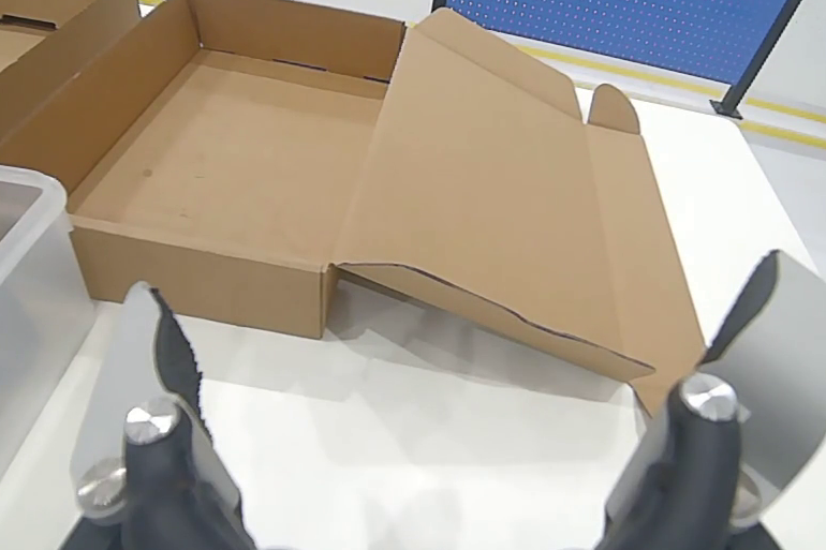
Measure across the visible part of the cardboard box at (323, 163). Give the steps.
Actual size ≈ 48.2 cm
Edge pixels: (40, 106), (669, 234)
Size in the image = √((669 − 40)² + (234 − 106)²) = 642 px
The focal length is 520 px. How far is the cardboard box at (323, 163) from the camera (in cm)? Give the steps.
Distance = focal length × actual size ÷ size in the image = 520 × 48.2 ÷ 642 = 39.0 cm
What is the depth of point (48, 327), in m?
0.255
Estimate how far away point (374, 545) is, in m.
0.247
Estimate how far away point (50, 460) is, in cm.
24.7
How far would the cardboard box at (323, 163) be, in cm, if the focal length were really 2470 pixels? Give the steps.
Distance = focal length × actual size ÷ size in the image = 2470 × 48.2 ÷ 642 = 185.4 cm
